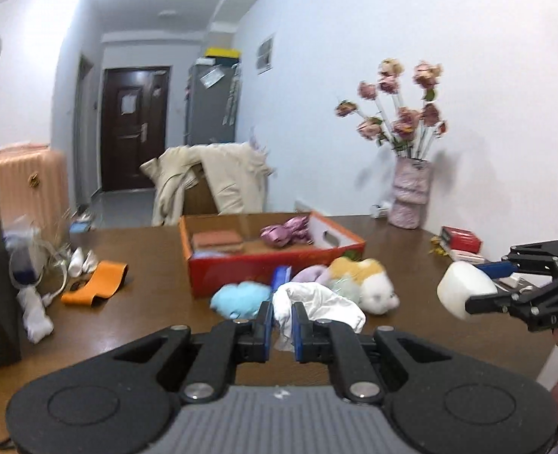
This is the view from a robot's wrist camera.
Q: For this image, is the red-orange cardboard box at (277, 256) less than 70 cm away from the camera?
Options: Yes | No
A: Yes
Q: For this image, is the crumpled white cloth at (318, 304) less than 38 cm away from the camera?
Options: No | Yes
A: Yes
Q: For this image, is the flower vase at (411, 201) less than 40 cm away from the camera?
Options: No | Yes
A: No
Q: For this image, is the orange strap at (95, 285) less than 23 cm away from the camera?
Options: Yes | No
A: No
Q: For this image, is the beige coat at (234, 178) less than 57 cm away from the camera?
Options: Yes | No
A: No
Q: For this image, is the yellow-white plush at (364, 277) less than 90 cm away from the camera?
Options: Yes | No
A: Yes
